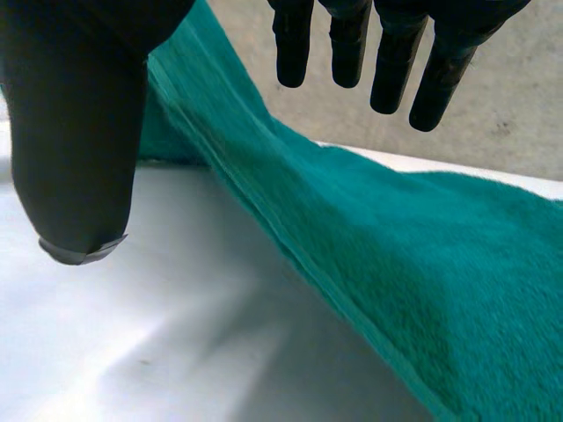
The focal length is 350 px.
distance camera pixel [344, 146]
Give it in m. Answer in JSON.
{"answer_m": 0.696}
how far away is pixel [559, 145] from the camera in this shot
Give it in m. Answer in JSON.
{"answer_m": 0.543}
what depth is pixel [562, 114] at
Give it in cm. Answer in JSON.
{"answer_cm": 53.1}
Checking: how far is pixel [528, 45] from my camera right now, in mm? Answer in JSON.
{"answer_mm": 526}
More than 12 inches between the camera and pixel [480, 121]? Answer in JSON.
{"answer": true}
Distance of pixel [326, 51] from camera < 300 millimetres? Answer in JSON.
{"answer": false}
